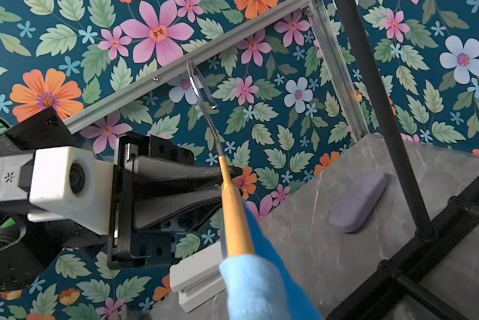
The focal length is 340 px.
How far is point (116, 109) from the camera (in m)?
0.685
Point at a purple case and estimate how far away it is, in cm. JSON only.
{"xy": [347, 217], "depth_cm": 64.1}
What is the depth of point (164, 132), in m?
0.756
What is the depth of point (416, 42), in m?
0.679
